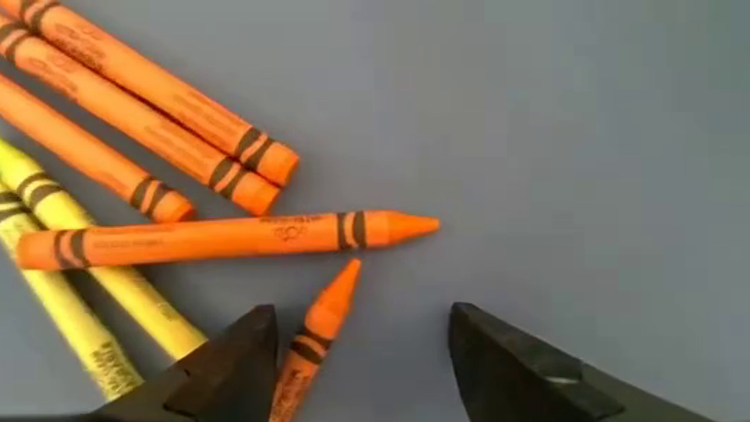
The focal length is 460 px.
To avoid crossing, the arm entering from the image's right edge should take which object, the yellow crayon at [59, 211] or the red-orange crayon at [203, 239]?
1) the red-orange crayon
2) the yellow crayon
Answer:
1)
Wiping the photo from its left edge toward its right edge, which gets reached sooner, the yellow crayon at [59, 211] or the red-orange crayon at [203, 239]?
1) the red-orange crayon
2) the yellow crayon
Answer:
2)
